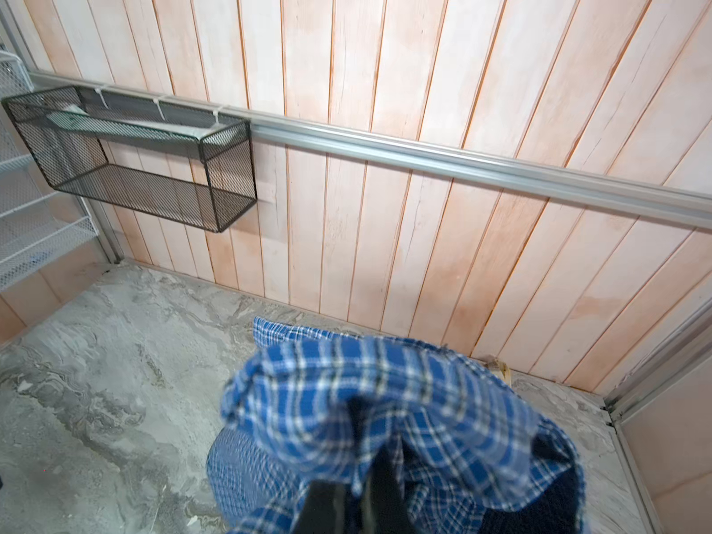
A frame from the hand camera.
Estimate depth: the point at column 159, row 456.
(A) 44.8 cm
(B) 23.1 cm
A
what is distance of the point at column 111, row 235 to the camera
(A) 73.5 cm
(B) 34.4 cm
A
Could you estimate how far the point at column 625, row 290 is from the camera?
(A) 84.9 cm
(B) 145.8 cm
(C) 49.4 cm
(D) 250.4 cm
C
